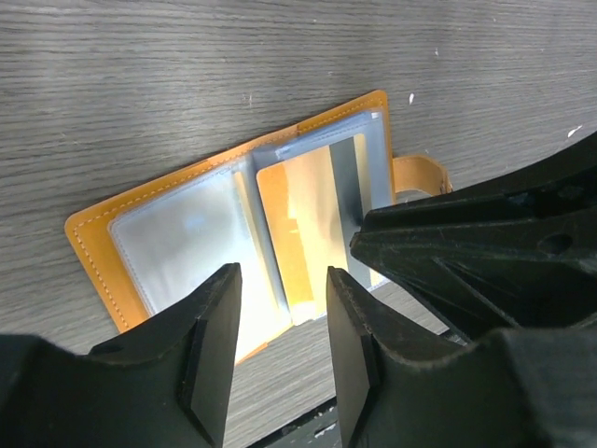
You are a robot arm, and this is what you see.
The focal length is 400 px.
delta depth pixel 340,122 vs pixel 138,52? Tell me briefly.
5.0 cm, approximately.
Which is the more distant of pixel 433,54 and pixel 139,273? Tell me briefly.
Pixel 433,54 is farther.
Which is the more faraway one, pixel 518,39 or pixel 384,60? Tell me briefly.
Probably pixel 518,39.
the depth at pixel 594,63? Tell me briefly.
The camera is 34.8 cm from pixel 594,63.
